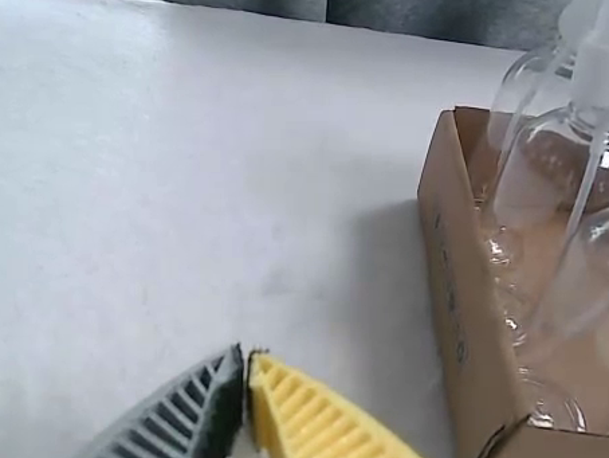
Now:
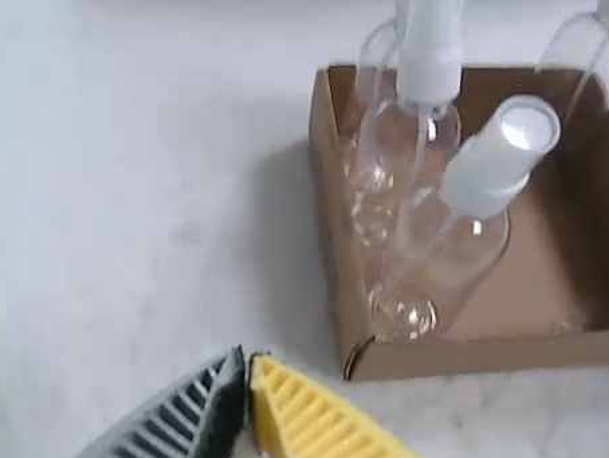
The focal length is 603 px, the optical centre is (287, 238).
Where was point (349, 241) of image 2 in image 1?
[487, 291]
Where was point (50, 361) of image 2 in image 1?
[89, 411]
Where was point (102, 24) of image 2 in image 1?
[203, 72]
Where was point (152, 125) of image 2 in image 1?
[243, 168]
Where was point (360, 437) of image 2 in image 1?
on the gripper
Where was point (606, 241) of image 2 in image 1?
out of view
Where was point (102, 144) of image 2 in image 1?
[187, 181]
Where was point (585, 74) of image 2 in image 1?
out of view
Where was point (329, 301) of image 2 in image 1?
[443, 383]
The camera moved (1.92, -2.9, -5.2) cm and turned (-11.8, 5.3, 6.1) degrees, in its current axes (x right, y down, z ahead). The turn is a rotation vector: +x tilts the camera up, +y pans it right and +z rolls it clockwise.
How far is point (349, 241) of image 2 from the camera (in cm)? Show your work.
Match in image 1: (487, 291)
Lens distortion: small
Without the rotation = (487, 291) rotated by (11.8, -5.3, -6.1) degrees = (426, 148)
Disparity in y = 148 - 241 = -93 px
Pixels from centre = 148 - 238 = -90 px
Depth = (focal length * move down - pixels from centre * move ahead) / disparity = (603 * (-2.9) - (-90) * (-5.2)) / (-93) = (-1748.7 - 468) / (-93) = -2216.7 / (-93) = 23.8 cm
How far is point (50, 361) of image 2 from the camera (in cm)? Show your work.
Match in image 1: (89, 411)
Lens distortion: small
Without the rotation = (89, 411) rotated by (11.8, -5.3, -6.1) degrees = (48, 309)
Disparity in y = 309 - 361 = -52 px
Pixels from centre = 309 - 238 = 71 px
Depth = (focal length * move down - pixels from centre * move ahead) / disparity = (603 * (-2.9) - 71 * (-5.2)) / (-52) = (-1748.7 - (-369.2)) / (-52) = -1379.5 / (-52) = 26.5 cm
